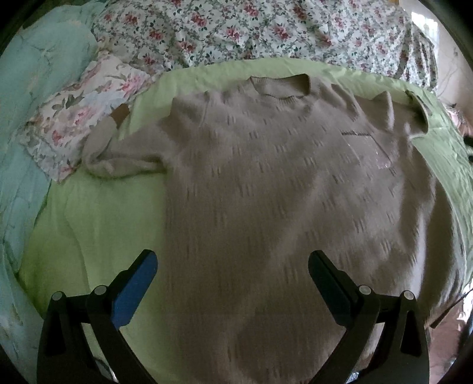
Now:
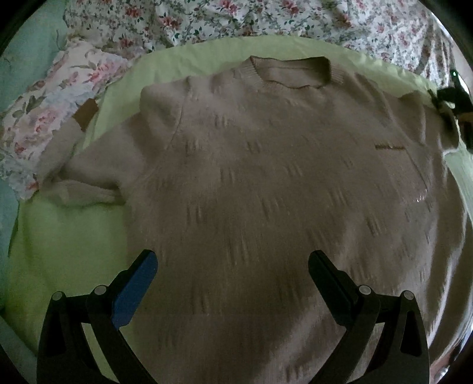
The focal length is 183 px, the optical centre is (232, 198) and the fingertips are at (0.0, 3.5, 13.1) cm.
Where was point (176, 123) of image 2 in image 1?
[201, 120]
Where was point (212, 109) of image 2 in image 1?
[225, 112]
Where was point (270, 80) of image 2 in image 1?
[264, 94]
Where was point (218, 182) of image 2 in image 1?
[231, 155]
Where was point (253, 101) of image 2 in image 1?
[252, 107]
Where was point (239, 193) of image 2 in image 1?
[245, 161]
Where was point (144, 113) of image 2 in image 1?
[176, 114]
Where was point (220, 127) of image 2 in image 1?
[231, 124]
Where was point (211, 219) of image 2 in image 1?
[228, 175]
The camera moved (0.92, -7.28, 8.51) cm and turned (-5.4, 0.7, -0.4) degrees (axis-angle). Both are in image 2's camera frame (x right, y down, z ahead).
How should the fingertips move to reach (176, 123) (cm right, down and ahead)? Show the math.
Same point in image 1: (201, 120)
Lens distortion: small
With the camera's turn undone = (201, 120) rotated by (5.4, -0.7, 0.4) degrees = (198, 98)
Disparity in y = 98 − 123 = -25 px
Pixels from centre = 98 − 198 = -100 px
Depth = (focal length × move down − pixels from centre × move ahead) ÷ disparity = (183 × (-7.28) − (-100) × 8.51) ÷ (-25) = (-1332.24 − (-851)) ÷ (-25) = -481.24 ÷ (-25) = 19.2 cm
Right of the camera ≈ -6.5 cm
Down from the camera ≈ -8.7 cm
From the fingertips = (right, down, depth) − fingertips = (-6.5, -8.7, 19.2) − (0.0, 3.5, 13.1) = (-6.5, -12.2, 6.1) cm
Would closing now pinch that exact spot? no
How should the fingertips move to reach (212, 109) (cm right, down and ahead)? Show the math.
Same point in image 1: (225, 112)
Lens distortion: too large to triangulate
Estimated depth ≈ 20.7 cm
Right of the camera ≈ -2.5 cm
Down from the camera ≈ -11.1 cm
From the fingertips = (right, down, depth) − fingertips = (-2.5, -11.1, 20.7) − (0.0, 3.5, 13.1) = (-2.5, -14.6, 7.6) cm
Would closing now pinch that exact spot? no
